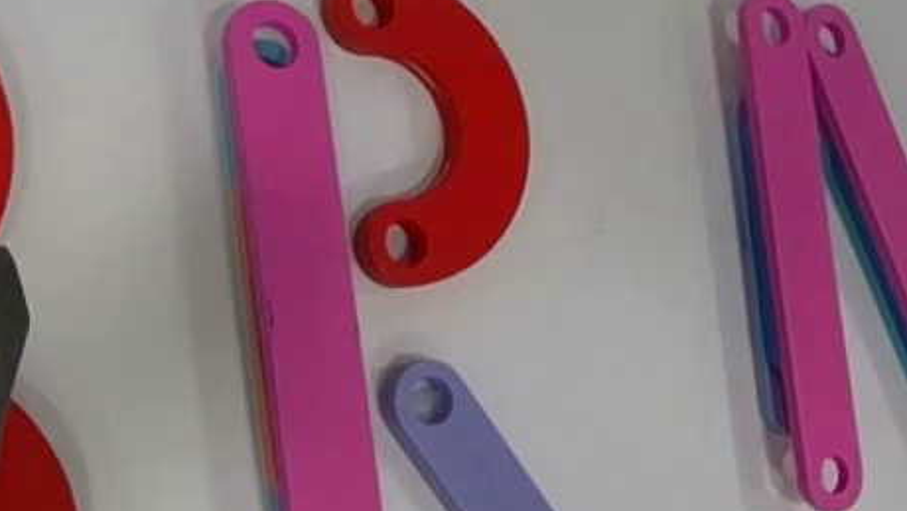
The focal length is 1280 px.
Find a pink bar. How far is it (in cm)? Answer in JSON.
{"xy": [318, 423], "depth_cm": 24.7}
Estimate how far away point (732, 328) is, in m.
0.32
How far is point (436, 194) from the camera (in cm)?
27.2
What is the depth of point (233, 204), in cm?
25.5
